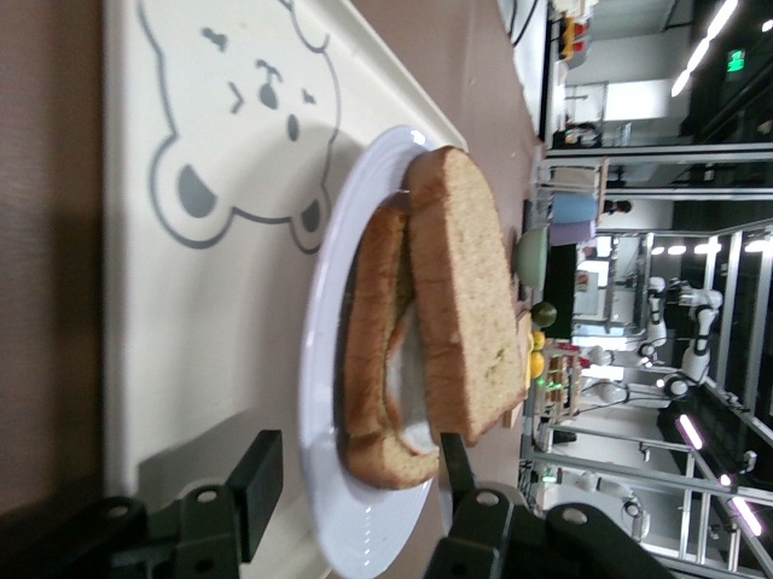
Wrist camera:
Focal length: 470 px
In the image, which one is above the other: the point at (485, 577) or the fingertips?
The fingertips
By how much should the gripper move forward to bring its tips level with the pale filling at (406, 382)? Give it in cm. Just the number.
6.4
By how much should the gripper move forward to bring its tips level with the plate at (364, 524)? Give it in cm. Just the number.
4.9
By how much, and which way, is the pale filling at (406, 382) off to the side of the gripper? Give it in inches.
right by 0.7
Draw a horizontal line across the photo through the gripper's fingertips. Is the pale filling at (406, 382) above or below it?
Above
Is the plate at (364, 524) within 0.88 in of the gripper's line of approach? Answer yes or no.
No
